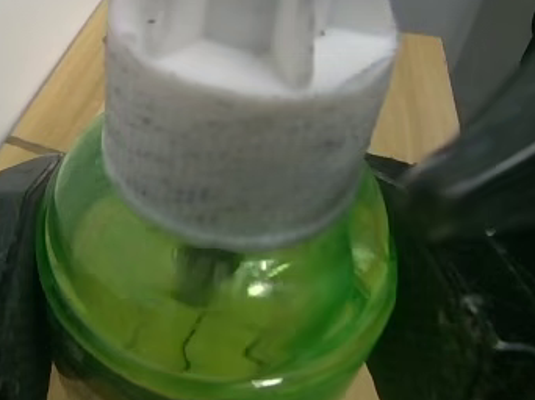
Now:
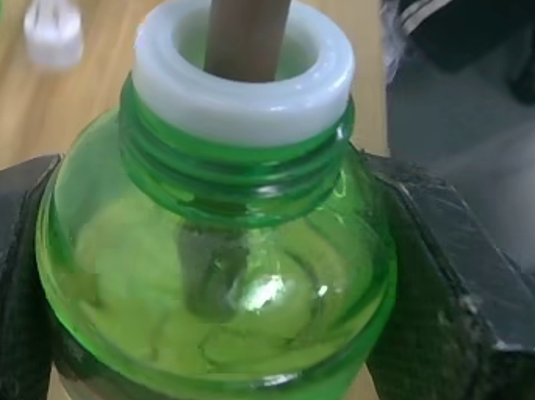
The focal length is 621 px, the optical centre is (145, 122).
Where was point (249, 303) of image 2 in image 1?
moved
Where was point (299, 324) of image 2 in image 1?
moved
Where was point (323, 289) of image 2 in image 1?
moved
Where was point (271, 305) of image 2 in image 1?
moved
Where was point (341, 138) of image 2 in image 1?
on the gripper
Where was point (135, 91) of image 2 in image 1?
moved
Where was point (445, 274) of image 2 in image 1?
on the gripper
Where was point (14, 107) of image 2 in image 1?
hidden
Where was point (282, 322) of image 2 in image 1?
moved
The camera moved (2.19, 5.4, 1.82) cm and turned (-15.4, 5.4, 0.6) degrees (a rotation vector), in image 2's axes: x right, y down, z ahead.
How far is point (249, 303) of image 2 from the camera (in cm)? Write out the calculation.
In image 1: it moved, so can't triangulate
Estimated depth: about 6.5 cm
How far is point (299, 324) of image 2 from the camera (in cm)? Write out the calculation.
In image 1: it moved, so can't triangulate
Estimated depth: about 6.6 cm
